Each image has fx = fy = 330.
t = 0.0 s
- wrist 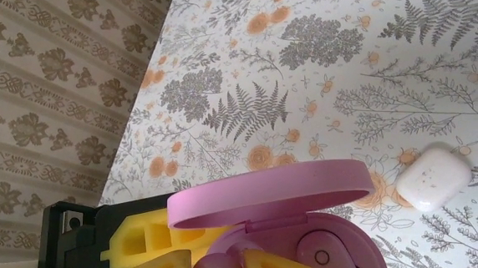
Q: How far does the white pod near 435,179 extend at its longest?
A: 2.4 inches
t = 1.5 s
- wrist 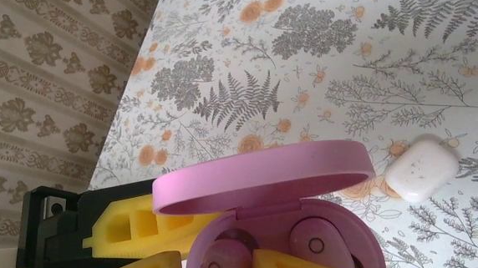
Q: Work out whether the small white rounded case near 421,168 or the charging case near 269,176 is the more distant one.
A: the small white rounded case
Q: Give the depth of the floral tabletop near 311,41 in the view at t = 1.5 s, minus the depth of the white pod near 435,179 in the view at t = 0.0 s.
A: 5.9 inches
